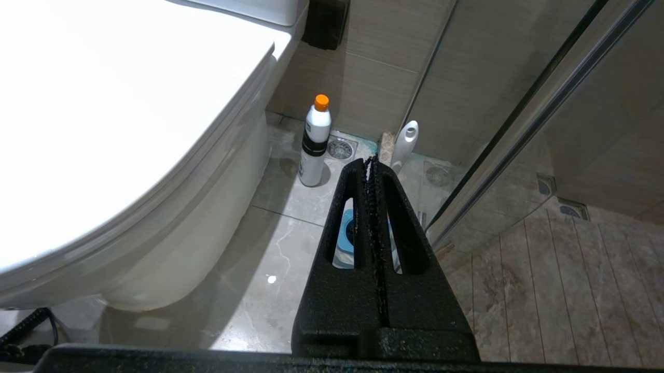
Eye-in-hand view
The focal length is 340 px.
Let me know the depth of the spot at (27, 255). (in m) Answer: about 0.284m
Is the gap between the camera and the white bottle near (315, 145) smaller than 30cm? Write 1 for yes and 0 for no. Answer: 0
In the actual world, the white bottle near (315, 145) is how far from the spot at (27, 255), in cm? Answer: about 59.1cm
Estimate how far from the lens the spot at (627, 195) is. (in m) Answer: about 1.051m
